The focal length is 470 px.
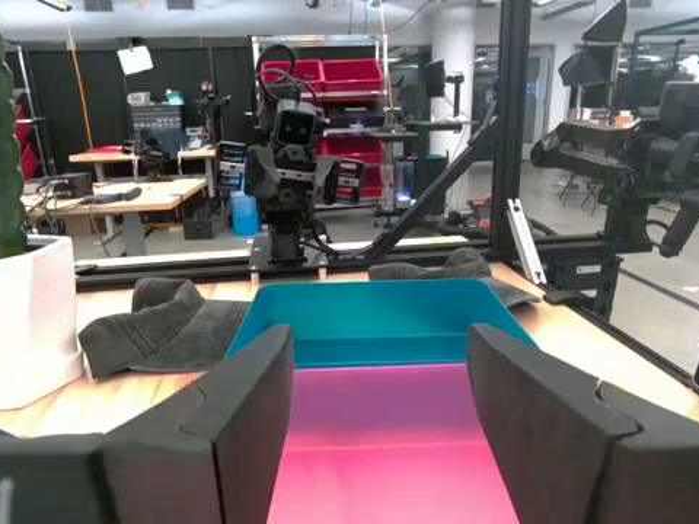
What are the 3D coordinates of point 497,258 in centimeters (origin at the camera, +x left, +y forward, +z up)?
(-26.5, 85.1, 0.6)

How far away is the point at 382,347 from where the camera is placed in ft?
1.350

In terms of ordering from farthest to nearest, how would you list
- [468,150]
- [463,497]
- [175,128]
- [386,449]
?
[175,128] → [468,150] → [386,449] → [463,497]

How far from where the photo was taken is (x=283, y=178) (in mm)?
594

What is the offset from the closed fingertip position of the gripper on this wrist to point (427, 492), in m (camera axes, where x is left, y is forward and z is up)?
(-0.046, 0.212, -0.138)

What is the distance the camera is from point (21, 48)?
408.6 cm

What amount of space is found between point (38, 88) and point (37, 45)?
35.5cm

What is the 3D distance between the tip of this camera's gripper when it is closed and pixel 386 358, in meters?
0.299

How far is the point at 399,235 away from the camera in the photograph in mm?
829

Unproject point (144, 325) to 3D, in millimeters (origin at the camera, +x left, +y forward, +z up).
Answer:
(220, 502, -68)

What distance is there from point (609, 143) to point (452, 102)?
9.995 feet

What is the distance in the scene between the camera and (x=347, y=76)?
13.708ft

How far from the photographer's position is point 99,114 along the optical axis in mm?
4247

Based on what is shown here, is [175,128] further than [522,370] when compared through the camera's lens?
Yes

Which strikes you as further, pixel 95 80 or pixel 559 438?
pixel 95 80

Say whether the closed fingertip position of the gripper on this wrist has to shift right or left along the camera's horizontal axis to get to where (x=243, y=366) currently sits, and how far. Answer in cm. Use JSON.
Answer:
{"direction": "left", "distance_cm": 2.6}

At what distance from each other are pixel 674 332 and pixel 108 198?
9.563 feet

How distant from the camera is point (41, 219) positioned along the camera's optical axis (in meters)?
2.037

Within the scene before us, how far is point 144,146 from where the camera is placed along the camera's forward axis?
3272 mm

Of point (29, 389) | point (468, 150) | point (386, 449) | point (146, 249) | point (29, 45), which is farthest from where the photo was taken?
point (29, 45)

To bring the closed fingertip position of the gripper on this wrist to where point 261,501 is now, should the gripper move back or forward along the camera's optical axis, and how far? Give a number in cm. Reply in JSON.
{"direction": "back", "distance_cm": 3.0}

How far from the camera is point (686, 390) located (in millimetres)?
444

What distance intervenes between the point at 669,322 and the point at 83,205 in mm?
3034

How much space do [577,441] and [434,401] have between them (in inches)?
12.24

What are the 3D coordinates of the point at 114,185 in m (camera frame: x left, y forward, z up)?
(1.266, 2.507, 0.411)

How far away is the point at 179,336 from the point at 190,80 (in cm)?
433.4

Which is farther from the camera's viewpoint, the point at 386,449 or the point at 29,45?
the point at 29,45
